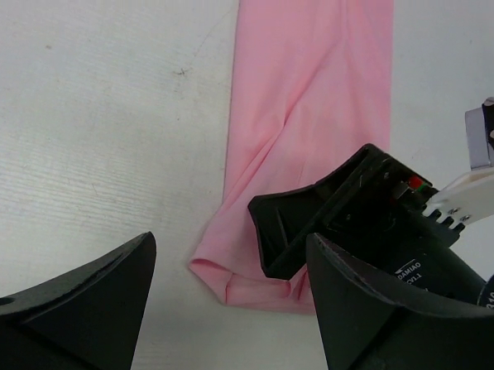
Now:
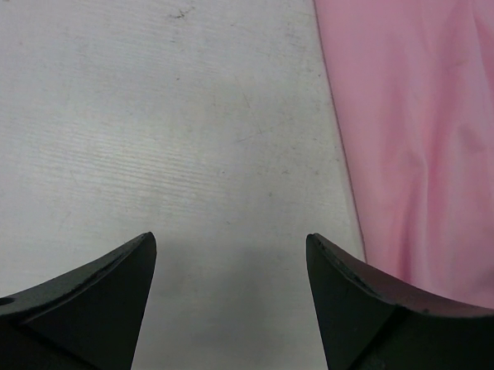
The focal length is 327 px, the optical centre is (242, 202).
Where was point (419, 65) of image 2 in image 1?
[345, 124]
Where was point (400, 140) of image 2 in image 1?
hidden
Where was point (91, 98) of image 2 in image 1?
[111, 128]
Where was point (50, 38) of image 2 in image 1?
[81, 79]
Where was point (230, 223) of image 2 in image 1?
[214, 231]
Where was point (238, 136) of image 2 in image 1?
[221, 165]
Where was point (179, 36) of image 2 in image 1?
[181, 87]
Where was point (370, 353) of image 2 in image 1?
on the gripper
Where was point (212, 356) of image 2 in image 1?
[198, 336]
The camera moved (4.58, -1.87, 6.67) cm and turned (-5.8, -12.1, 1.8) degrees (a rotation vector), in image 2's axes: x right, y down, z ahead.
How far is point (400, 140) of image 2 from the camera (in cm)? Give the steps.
Match in image 1: hidden, so can't triangulate
Depth by eye ≈ 25.6 cm
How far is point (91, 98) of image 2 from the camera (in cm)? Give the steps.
Match in image 1: (111, 128)
Lens distortion: small
With the camera's turn undone = (111, 128) rotated by (5.8, 12.1, -1.8) degrees = (181, 101)
Shift in x = 181 - 91 = 90 px
Pixels from centre = 181 - 242 = -61 px
Depth = (focal length × move right - pixels from centre × move ahead) / shift = (327 × 4.58 - (-61) × 6.67) / 90 = (1497.66 - (-406.87)) / 90 = 1904.53 / 90 = 21.2 cm
